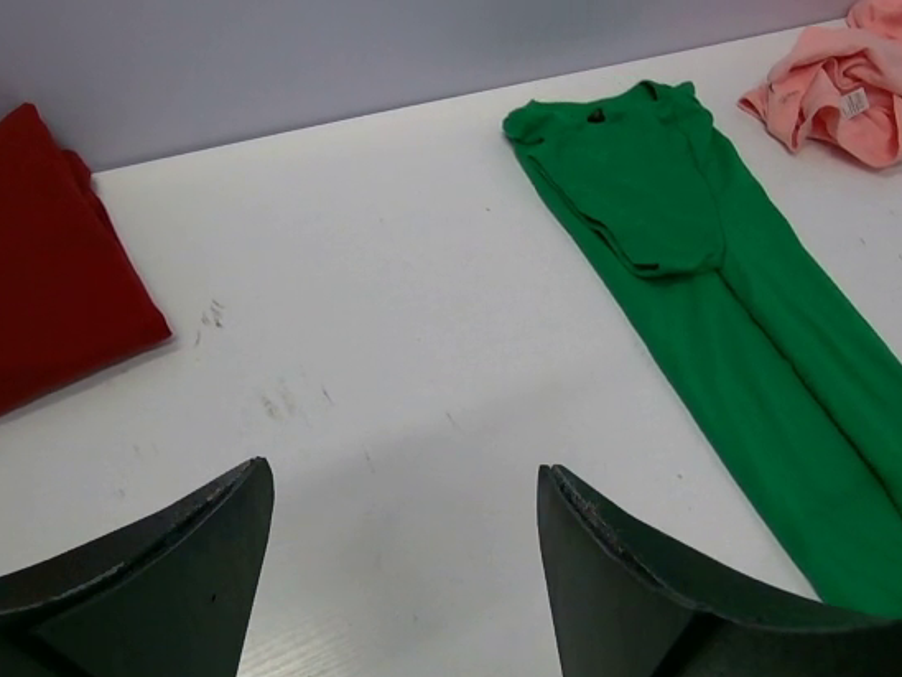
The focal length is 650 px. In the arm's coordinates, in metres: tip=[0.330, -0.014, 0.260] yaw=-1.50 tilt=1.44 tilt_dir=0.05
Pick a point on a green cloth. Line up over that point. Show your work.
Green cloth: pixel (836, 445)
Where the gripper would land: (376, 665)
Gap right in the image ≈ 0.320 m
Gap up in the image ≈ 0.152 m
Image right, in the arm's axes = (cos(yaw), sin(yaw)) = (cos(-1.50), sin(-1.50)) = (0.071, -0.997)
Image up, in the arm's axes = (-sin(yaw), cos(yaw)) = (0.997, 0.071)
Move = gap right · image right + gap up · image up = 0.320 · (0.071, -0.997) + 0.152 · (0.997, 0.071) = (0.174, -0.308) m
Goal = tip + move = (0.330, -0.014) + (0.174, -0.308) = (0.504, -0.322) m
Length of the move = √(0.174² + (-0.308)²) = 0.354 m
Lined up before moving (within 0.02 m)? 0.354 ≥ 0.02, so no
